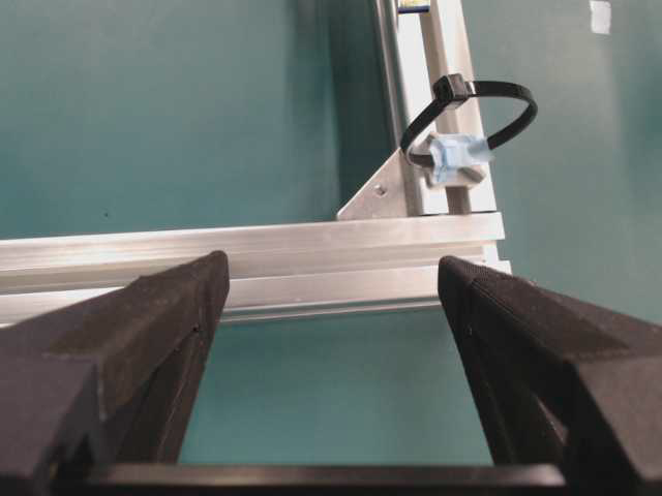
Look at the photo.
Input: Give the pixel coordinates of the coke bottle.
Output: I can't find the coke bottle in this picture.
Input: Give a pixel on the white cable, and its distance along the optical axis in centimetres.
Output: I can't find the white cable in this picture.
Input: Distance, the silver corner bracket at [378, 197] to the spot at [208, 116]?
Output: 8.0 cm
